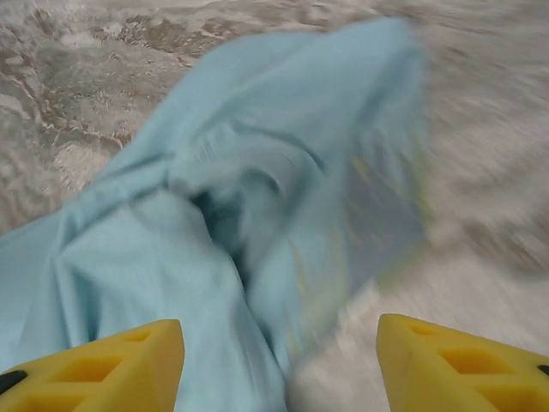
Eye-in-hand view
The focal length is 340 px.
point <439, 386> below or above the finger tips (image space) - Below.
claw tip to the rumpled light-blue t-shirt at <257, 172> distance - 10.6 cm.
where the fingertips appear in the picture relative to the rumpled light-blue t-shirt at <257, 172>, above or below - Below.
